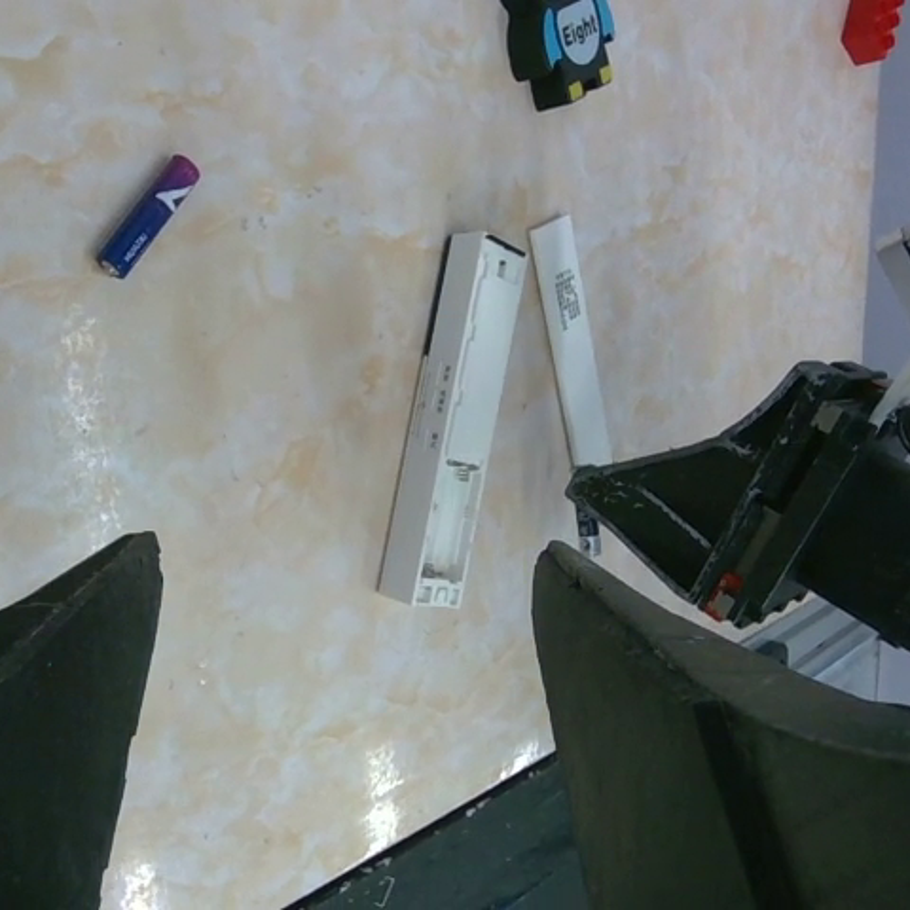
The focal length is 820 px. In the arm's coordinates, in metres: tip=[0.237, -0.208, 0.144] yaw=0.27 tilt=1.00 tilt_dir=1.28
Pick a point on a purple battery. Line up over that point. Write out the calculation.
Purple battery: at (162, 200)
Spot straight below the gripper: (65, 491)
Offset right in the image ≈ 0.027 m
Offset up in the image ≈ 0.089 m
Image right, in the arm's axes = (cos(yaw), sin(yaw)) = (cos(0.27), sin(0.27)) = (0.964, 0.267)
Image up, in the arm's axes = (-sin(yaw), cos(yaw)) = (-0.267, 0.964)
Move = offset right × image right + offset up × image up = 0.027 × (0.964, 0.267) + 0.089 × (-0.267, 0.964) = (0.002, 0.093) m
Target = tip + move = (0.237, -0.208) + (0.002, 0.093) = (0.239, -0.115) m
Length of the move = √(0.002² + 0.093²) = 0.093 m
Lined up before the move (within 0.02 m)? 0.093 ≥ 0.02, so no
